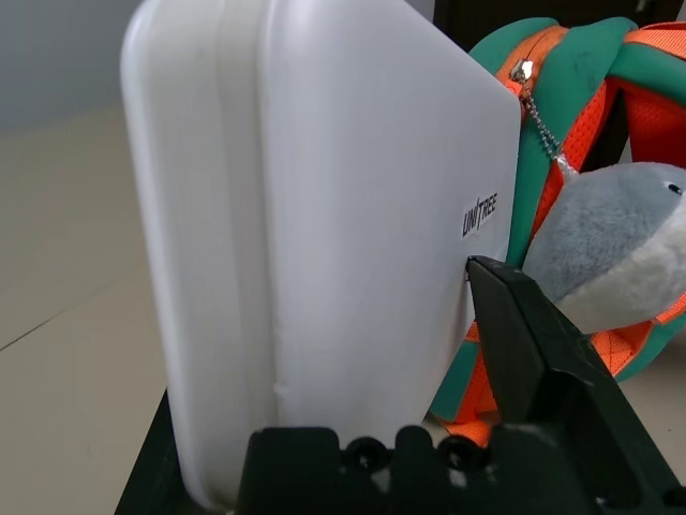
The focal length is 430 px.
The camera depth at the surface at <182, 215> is 0.065 meters.
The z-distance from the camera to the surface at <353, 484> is 0.057 meters.
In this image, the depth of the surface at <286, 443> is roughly 0.062 meters.
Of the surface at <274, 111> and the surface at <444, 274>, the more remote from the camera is the surface at <444, 274>.
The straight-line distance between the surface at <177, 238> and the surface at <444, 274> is 0.075 meters.
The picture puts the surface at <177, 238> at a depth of 0.066 meters.
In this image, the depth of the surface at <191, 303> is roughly 0.069 meters.
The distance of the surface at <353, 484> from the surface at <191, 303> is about 0.037 meters.
